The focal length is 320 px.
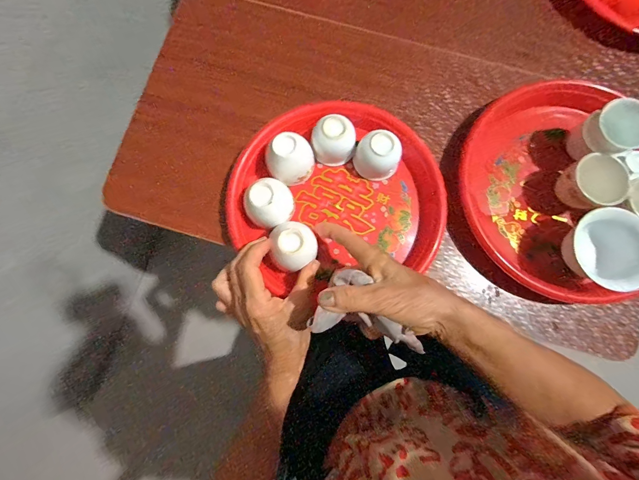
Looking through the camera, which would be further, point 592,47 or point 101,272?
point 101,272

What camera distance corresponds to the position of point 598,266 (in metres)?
0.368

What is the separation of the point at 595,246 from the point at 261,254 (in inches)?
14.72

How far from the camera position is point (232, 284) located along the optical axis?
12.63 inches

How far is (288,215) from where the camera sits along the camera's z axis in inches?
14.33

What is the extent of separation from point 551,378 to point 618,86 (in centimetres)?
38.7

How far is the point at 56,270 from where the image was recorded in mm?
627

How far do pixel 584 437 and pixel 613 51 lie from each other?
1.506ft

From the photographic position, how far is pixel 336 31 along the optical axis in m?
0.421

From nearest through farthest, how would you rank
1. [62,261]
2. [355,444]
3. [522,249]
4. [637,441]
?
[637,441], [355,444], [522,249], [62,261]

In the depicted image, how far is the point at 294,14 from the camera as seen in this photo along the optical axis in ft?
1.389

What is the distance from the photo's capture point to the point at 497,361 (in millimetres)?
292

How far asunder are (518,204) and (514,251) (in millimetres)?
57

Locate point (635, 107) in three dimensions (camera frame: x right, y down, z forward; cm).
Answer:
(32.6, -13.7, 33.2)

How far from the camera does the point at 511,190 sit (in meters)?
0.389

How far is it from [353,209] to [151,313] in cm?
76.8

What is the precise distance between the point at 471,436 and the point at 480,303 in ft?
0.443

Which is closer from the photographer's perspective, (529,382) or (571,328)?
(529,382)

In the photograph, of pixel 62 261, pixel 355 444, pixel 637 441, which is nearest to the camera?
pixel 637 441

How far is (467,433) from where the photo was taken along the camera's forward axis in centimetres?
31.4

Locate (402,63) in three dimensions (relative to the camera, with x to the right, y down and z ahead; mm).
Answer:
(107, -228, 412)

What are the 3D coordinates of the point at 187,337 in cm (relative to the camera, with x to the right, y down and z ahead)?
(-39.1, 28.8, 95.7)

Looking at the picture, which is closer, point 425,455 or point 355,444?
point 425,455
